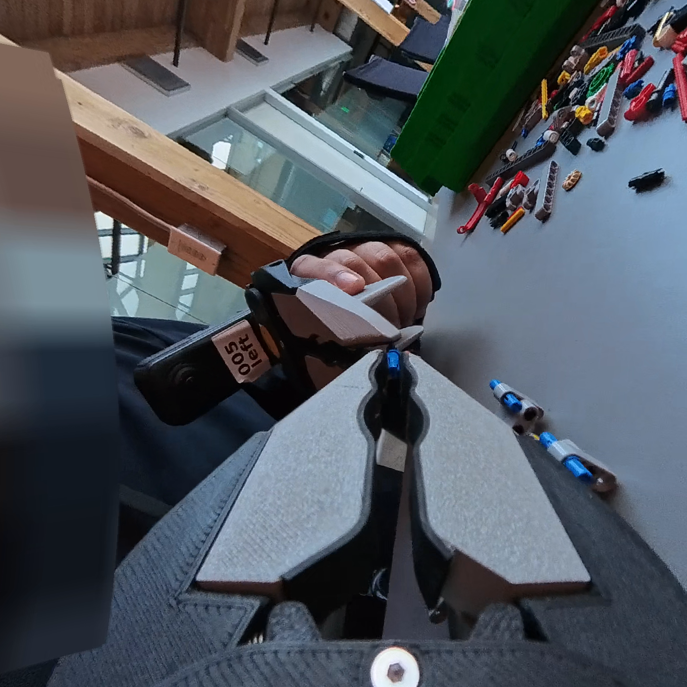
Checking: how far is the green bin at [512, 42] from my camera right now? Round it. -> That's 43 centimetres.
How far back is the surface at [198, 310] relative to the surface at [448, 159], as seen by the camera? Round it. -> It's 382 centimetres farther away.
Would the pin at [392, 363] be more than 30 centimetres from the camera in this shot? Reply YES or NO. -> NO
Could you check which is nearer to the camera, the surface at [72, 38] or the surface at [167, 321]? -> The surface at [167, 321] is nearer.
the camera and the surface at [405, 187] less than 1200 centimetres apart? Reply YES or NO. -> YES
Not the pixel distance, the real one: how far is the green bin at [512, 42] from the pin at [392, 363]? Round it. -> Somewhere around 45 centimetres.
